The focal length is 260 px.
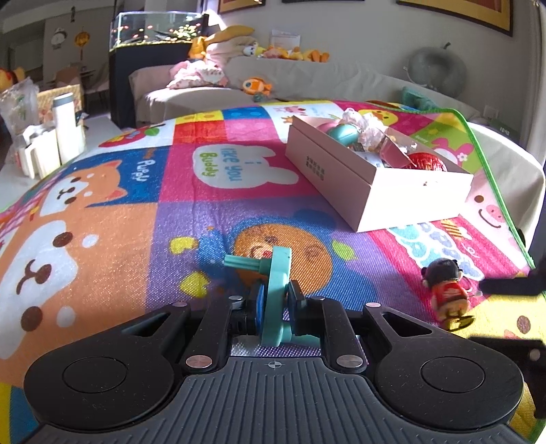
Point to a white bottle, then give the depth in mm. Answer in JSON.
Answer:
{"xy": [68, 126], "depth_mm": 492}

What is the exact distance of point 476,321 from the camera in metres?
0.153

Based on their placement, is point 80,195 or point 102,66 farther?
point 102,66

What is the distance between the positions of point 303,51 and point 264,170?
1612 millimetres

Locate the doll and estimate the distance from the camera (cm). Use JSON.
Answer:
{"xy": [447, 294], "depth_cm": 14.6}

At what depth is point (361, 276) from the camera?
193 millimetres

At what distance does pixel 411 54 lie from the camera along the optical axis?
1003 mm

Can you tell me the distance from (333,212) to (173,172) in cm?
19.9

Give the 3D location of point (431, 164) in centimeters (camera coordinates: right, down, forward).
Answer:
(18.5, -7.2, 25.4)

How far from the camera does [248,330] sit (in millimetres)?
92

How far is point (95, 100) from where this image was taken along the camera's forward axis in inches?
107.46

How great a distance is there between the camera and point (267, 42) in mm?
1634

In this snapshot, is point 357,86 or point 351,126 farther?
point 357,86

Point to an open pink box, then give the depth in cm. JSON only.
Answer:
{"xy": [375, 186], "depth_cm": 21.0}

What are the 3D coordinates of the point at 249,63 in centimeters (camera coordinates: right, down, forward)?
(-18.1, -117.3, 157.3)

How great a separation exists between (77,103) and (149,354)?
97.2 centimetres

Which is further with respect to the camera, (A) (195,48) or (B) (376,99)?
(A) (195,48)

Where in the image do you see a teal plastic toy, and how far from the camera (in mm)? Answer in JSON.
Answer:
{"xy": [278, 273], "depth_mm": 134}

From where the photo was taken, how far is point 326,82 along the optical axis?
1.236 metres

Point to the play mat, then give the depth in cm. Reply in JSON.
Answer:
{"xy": [102, 239], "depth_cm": 18.5}

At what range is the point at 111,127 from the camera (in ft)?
2.980

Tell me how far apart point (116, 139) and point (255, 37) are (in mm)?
1894
